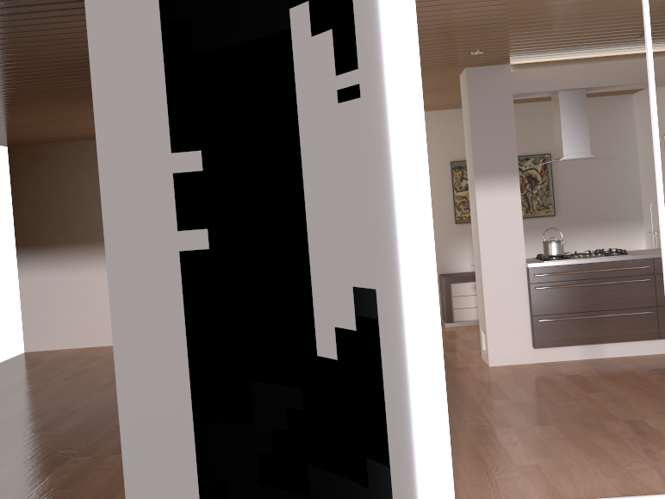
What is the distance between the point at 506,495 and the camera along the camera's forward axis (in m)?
3.91

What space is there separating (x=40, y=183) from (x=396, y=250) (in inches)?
304

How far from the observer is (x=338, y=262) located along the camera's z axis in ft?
11.4

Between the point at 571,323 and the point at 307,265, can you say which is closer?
the point at 307,265

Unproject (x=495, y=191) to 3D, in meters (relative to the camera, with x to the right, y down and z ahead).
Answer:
(1.47, -0.52, 6.86)

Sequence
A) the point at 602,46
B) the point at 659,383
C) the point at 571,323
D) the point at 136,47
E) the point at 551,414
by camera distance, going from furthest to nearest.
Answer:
1. the point at 571,323
2. the point at 602,46
3. the point at 659,383
4. the point at 551,414
5. the point at 136,47

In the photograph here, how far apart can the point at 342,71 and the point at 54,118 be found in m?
5.31

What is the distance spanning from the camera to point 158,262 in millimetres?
3508

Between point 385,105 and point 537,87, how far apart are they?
3.81m

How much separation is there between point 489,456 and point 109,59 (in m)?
3.04

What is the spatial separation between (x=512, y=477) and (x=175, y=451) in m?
1.82

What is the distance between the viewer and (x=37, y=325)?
1005 centimetres

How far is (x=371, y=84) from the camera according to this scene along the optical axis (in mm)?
3436

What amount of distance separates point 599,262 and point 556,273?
408mm

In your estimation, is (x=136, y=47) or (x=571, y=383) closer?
(x=136, y=47)

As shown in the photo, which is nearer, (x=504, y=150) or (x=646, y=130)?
(x=504, y=150)

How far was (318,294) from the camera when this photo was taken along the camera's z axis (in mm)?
3491

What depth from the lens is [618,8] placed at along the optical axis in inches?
198

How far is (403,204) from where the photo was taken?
346cm

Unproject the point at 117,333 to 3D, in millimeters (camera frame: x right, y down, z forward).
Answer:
(-989, 384, 3530)

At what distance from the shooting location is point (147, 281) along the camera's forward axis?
3.51 m

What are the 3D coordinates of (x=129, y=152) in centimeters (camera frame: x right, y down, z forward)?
(-93, -44, 349)

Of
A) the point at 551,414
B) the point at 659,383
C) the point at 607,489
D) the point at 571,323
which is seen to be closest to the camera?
the point at 607,489
